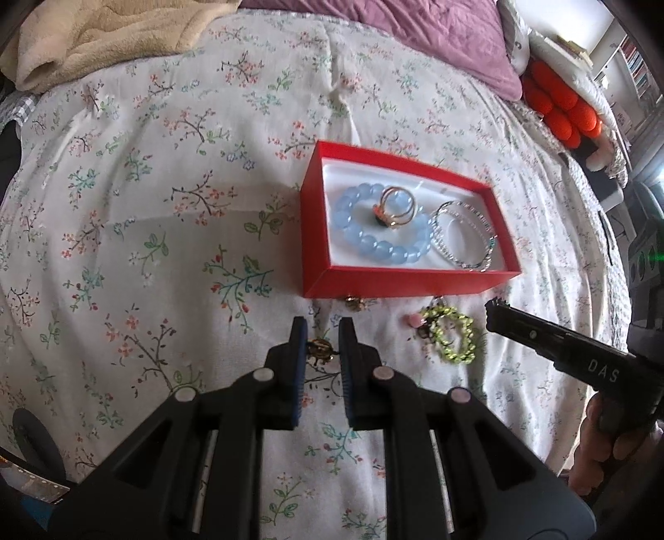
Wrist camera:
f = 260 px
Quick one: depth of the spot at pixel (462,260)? approx. 18.2 cm
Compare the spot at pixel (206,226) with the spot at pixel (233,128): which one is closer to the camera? the spot at pixel (206,226)
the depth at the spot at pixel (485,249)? approx. 18.9 cm
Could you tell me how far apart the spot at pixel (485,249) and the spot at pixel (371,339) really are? approx. 12.7 cm
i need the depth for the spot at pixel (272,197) approx. 18.8 cm
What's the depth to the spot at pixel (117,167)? approx. 17.5 cm
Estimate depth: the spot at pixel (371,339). approx. 17.5 cm
